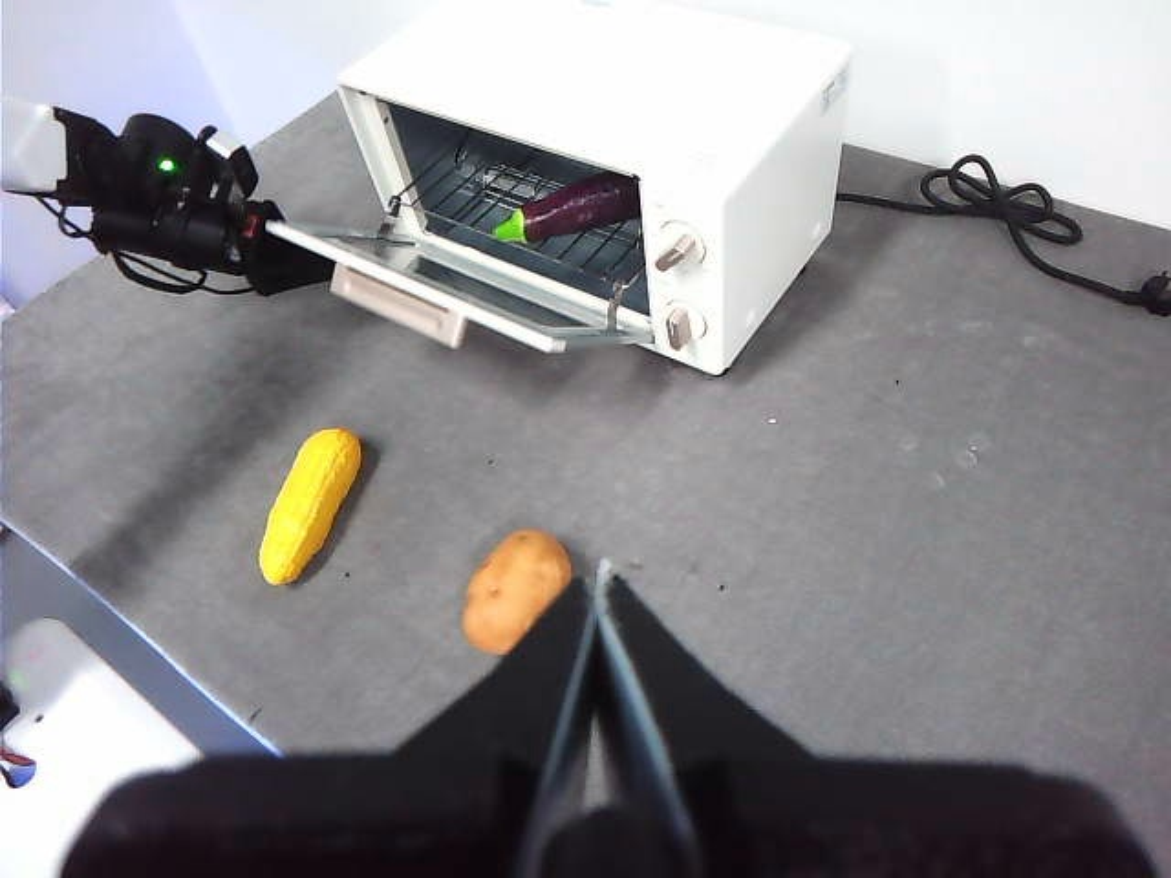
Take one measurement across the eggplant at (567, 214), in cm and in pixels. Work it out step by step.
True size ≈ 3.6 cm
Edge pixels: (561, 189), (572, 233)
Size in pixels = √((572 - 561)² + (233 - 189)²) = 45 px
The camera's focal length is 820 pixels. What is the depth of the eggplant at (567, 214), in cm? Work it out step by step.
Distance from the camera = focal length · true size / size in pixels = 820 · 3.6 / 45 = 65.6 cm
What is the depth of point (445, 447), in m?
0.684
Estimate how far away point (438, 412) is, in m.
0.708
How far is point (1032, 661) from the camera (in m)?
0.528
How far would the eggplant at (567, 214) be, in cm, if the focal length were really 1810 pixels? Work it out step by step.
Distance from the camera = focal length · true size / size in pixels = 1810 · 3.6 / 45 = 144.8 cm
